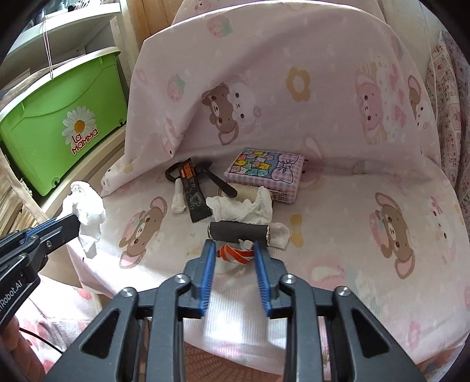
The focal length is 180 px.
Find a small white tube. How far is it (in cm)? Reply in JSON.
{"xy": [178, 199], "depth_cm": 19.7}
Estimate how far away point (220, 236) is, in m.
0.14
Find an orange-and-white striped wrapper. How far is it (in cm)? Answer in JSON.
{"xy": [237, 254], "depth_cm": 12.6}
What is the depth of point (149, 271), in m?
0.14
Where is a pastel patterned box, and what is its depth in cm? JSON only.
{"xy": [265, 174], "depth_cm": 16.8}
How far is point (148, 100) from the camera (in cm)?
18.4
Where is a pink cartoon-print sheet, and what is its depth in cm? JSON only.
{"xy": [367, 265], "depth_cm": 11.2}
